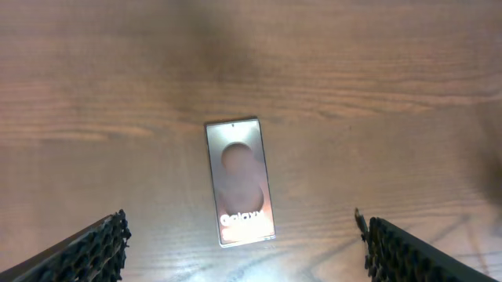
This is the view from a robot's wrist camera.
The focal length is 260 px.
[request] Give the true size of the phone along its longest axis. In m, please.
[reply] 0.167
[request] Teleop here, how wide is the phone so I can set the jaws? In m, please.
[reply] 0.077
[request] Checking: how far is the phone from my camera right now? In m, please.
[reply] 0.352
